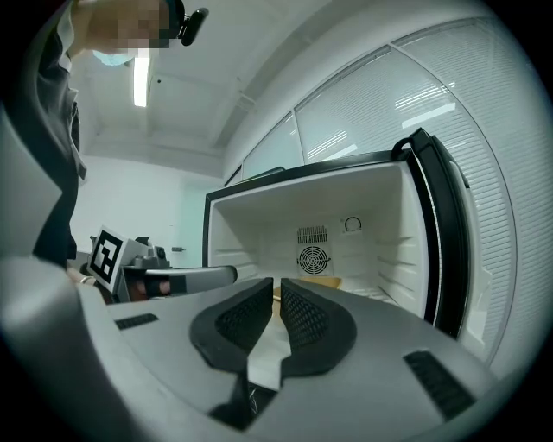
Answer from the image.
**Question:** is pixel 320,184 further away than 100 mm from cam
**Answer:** yes

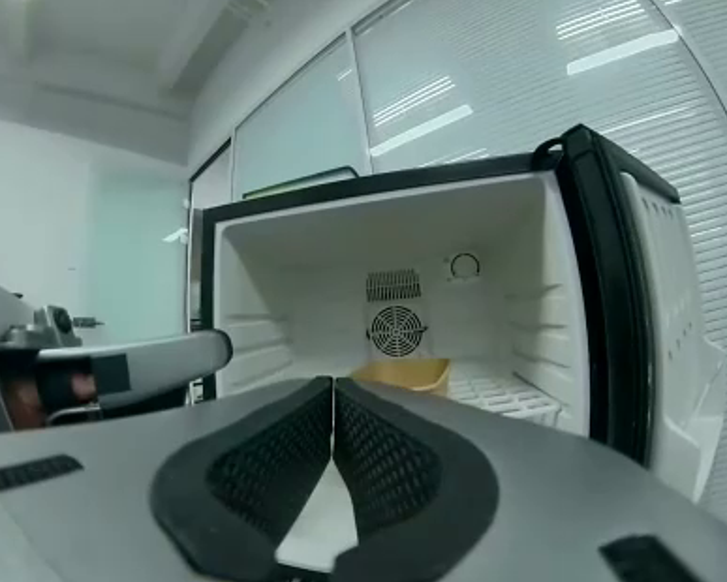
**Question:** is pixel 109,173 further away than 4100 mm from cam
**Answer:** no

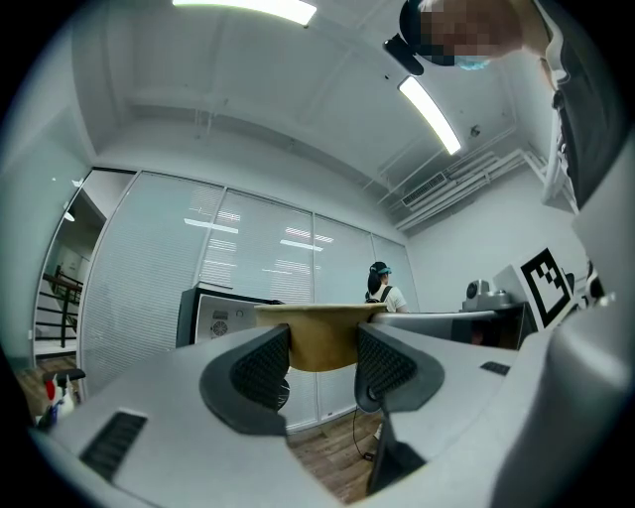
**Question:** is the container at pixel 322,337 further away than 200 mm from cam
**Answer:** no

